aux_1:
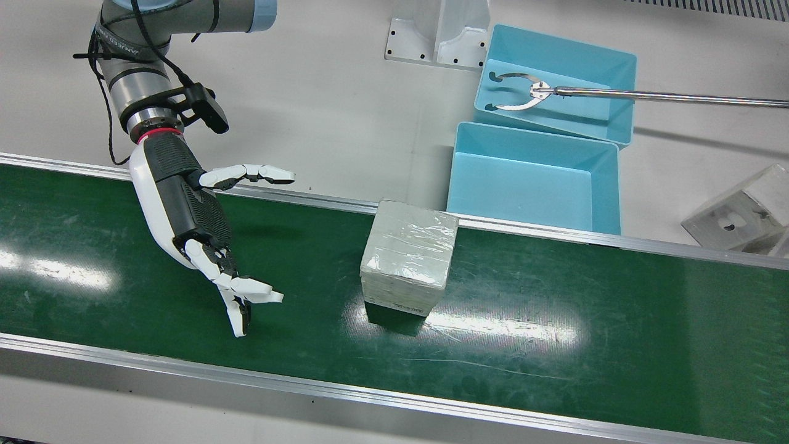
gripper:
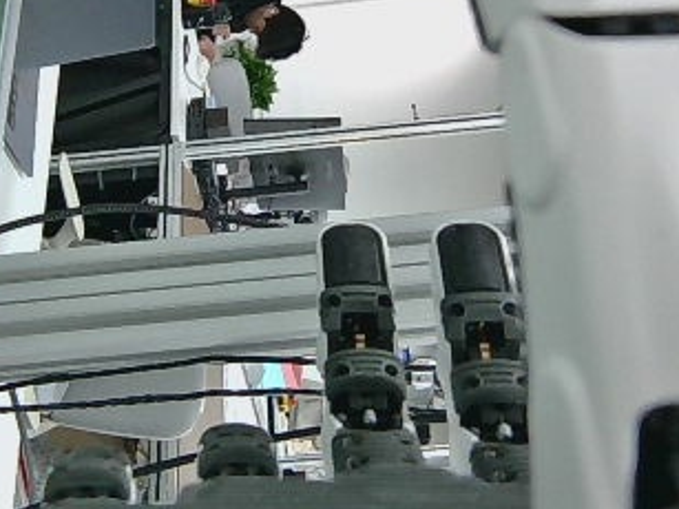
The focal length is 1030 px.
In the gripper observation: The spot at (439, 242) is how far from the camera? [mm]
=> 247 mm
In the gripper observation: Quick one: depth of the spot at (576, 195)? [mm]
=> 95 mm
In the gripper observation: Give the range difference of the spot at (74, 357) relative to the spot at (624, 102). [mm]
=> 418 mm
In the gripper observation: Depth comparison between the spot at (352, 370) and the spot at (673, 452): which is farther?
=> the spot at (352, 370)
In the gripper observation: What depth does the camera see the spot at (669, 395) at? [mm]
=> 88 mm
